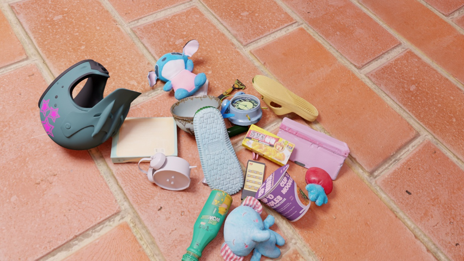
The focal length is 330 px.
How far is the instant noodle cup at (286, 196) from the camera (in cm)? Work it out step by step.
Opposite edges: (267, 177), (307, 210)
True size ~ 14.8 cm
Apparent size = sqrt((307 - 267)**2 + (210 - 177)**2) = 52 px
Depth = focal length * true size / apparent size = 330 * 14.8 / 52 = 93.9 cm
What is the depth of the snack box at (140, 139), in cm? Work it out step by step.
Opposite edges: (112, 139), (177, 139)
True size ~ 20.0 cm
Apparent size = 177 - 112 = 65 px
Depth = focal length * true size / apparent size = 330 * 20.0 / 65 = 101.5 cm
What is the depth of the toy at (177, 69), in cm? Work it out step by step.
Opposite edges: (150, 86), (204, 73)
True size ~ 18.9 cm
Apparent size = sqrt((204 - 150)**2 + (86 - 73)**2) = 56 px
Depth = focal length * true size / apparent size = 330 * 18.9 / 56 = 111.4 cm
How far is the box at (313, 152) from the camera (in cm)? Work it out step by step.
Opposite edges: (277, 134), (343, 163)
True size ~ 23.9 cm
Apparent size = sqrt((343 - 277)**2 + (163 - 134)**2) = 72 px
Depth = focal length * true size / apparent size = 330 * 23.9 / 72 = 109.5 cm
